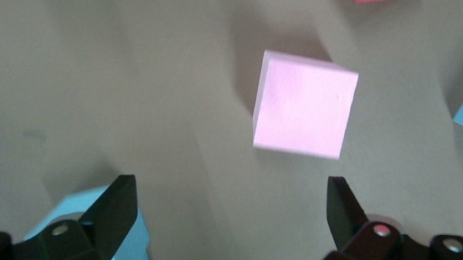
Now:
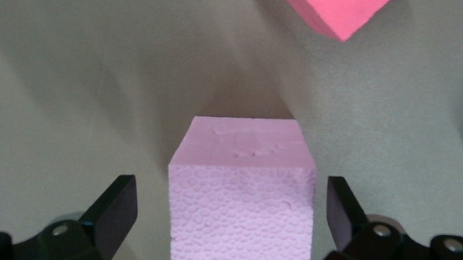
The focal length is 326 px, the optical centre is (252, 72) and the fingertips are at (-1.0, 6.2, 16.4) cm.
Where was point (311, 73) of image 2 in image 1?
[348, 32]
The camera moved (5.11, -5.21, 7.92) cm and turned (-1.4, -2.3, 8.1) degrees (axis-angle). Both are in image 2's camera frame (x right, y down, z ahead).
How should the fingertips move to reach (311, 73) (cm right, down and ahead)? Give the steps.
Match in image 1: (348, 32)
Lens distortion: small
With the camera's turn undone = (348, 32) rotated by (1.4, 2.3, -8.1) degrees = (355, 9)
Disparity in y = 9 - 73 = -64 px
Pixels from centre = 9 - 72 = -63 px
Depth = (focal length * move down - pixels from centre * move ahead) / disparity = (326 * (-5.21) - (-63) * 7.92) / (-64) = (-1698.46 - (-498.96)) / (-64) = -1199.5 / (-64) = 18.7 cm
Right of the camera = (x - centre x) * depth / focal length = (311 - 252) * 18.7 / 326 = 3.4 cm
Down from the camera = (y - centre y) * depth / focal length = (73 - 72) * 18.7 / 326 = 0.1 cm
From the fingertips = (right, down, depth) - fingertips = (3.4, 0.1, 18.7) - (-1.0, 6.2, 16.4) = (4.4, -6.1, 2.3) cm
Between the fingers? no
